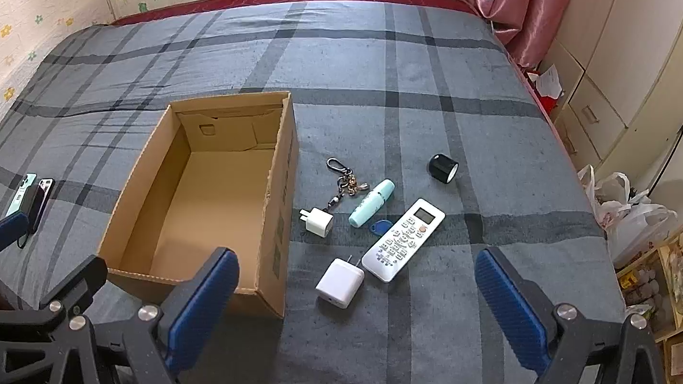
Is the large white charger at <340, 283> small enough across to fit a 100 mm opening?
Yes
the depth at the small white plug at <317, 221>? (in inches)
Approximately 15.1 in.
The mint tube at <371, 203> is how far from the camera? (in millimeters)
About 410 mm.
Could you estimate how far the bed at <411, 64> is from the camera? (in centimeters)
69.0 cm, roughly.
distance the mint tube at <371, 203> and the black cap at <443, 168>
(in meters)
It's about 0.128 m.
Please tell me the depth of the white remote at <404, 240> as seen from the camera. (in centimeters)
It's about 37.4 cm away.
